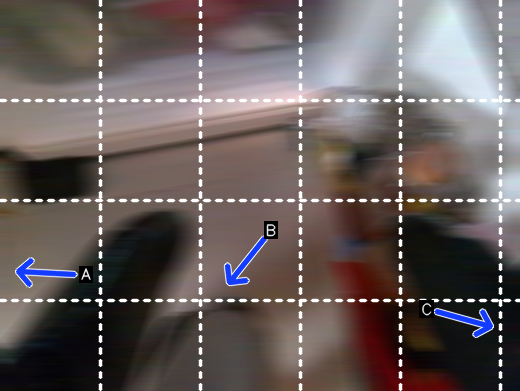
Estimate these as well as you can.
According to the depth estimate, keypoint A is 559 mm from the camera.
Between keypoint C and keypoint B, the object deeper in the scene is keypoint B.
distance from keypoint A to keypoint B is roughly 362 mm
